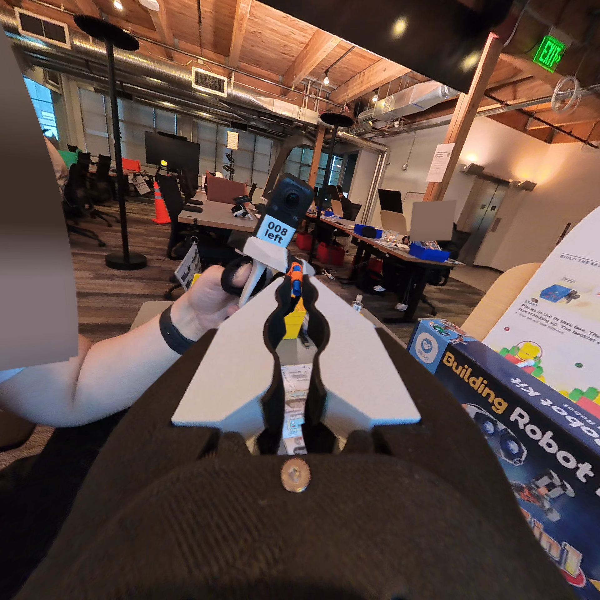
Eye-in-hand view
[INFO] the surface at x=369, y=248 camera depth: 297 cm
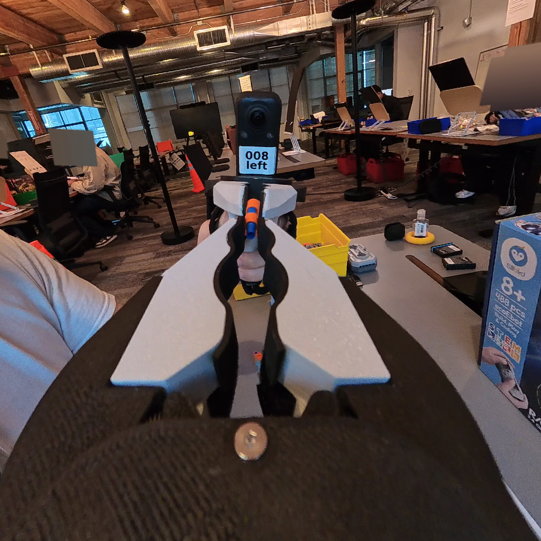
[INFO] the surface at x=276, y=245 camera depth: 11 cm
